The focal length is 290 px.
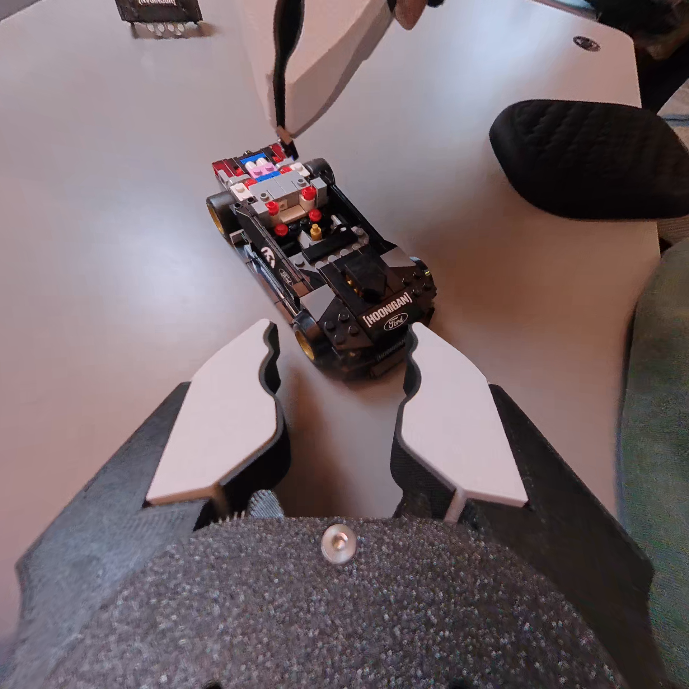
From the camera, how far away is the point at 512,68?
12.30 inches

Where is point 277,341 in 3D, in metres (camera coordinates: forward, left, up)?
(0.121, 0.028, 0.001)

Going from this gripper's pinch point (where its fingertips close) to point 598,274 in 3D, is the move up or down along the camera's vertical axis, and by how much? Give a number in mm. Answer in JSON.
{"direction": "up", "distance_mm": 41}

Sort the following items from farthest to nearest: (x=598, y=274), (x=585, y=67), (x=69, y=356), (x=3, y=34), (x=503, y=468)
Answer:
(x=585, y=67) → (x=3, y=34) → (x=598, y=274) → (x=69, y=356) → (x=503, y=468)

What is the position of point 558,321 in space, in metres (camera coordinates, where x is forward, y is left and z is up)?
(0.189, -0.140, 0.015)

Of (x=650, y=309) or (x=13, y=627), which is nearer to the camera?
(x=13, y=627)

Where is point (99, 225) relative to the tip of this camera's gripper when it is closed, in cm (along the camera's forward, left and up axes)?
(3.1, 14.6, 6.2)

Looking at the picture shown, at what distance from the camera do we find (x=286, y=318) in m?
0.166

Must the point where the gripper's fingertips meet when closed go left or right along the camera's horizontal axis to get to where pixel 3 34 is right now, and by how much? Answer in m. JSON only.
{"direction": "left", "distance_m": 0.270}

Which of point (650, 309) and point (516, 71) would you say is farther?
point (516, 71)

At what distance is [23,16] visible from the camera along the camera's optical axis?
0.795ft

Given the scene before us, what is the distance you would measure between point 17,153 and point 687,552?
413 millimetres

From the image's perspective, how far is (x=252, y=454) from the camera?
0.067 metres

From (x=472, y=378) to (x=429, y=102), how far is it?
298 mm

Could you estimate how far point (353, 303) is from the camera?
0.137m

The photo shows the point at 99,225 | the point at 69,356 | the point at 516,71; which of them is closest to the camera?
the point at 69,356

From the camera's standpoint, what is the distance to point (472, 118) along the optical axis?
10.51 inches

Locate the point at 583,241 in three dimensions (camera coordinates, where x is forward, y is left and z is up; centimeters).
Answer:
(22.1, -18.3, 7.9)

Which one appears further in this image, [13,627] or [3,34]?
[3,34]

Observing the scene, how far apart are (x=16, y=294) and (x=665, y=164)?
0.461 m

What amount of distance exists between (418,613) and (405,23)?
18.0cm

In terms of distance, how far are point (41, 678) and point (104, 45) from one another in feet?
1.284

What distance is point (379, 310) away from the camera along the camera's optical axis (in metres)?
0.137

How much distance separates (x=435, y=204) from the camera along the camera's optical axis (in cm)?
21.8

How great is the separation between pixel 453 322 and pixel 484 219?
3.81 inches

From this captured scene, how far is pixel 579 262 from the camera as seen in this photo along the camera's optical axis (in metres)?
0.213

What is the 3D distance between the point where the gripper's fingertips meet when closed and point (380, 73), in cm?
28.6
